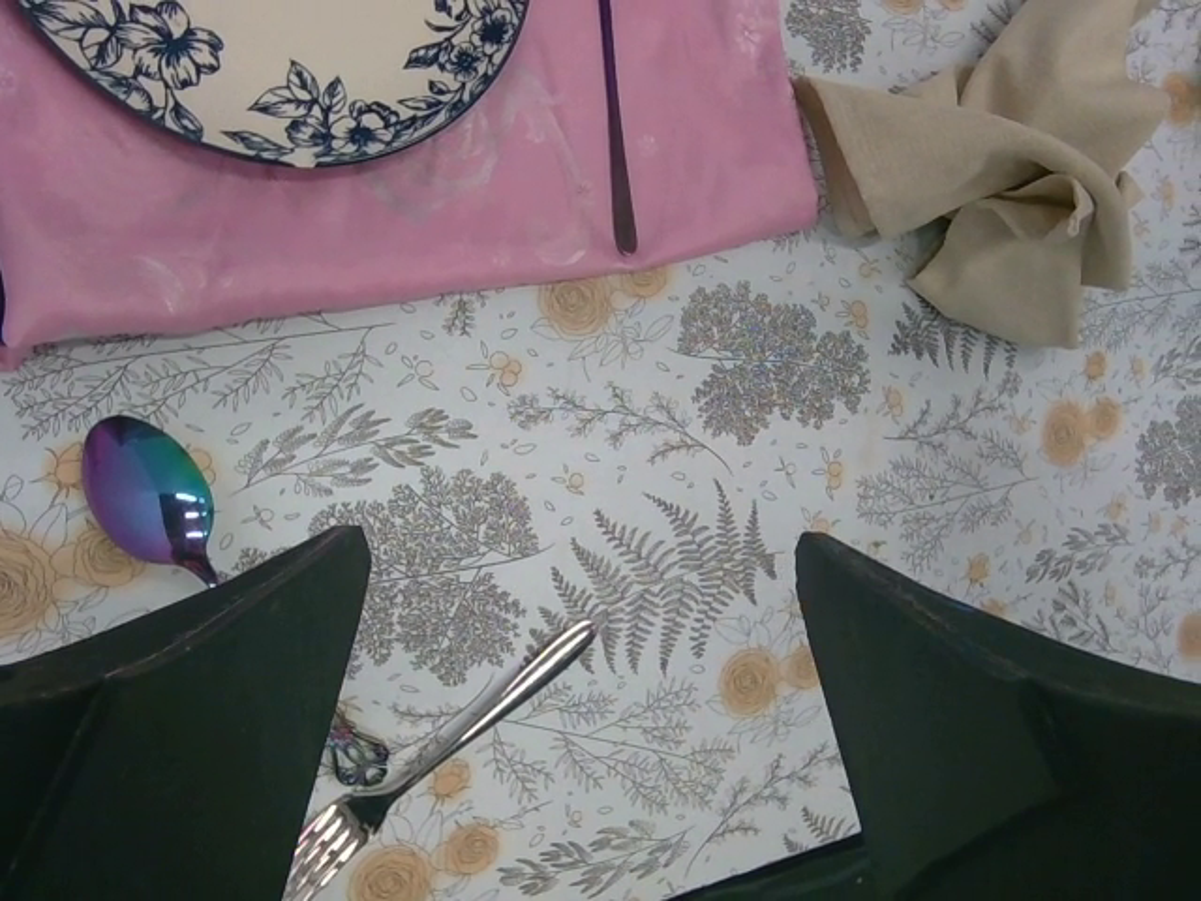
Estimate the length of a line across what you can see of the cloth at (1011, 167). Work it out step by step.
True size ≈ 17.9 cm
Edge pixels: (980, 64), (1066, 346)
Size in pixels = √((1066 - 980)² + (346 - 64)²) = 295 px
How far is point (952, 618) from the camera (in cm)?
9.6
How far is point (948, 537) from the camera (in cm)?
47.0
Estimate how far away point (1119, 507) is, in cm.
52.7
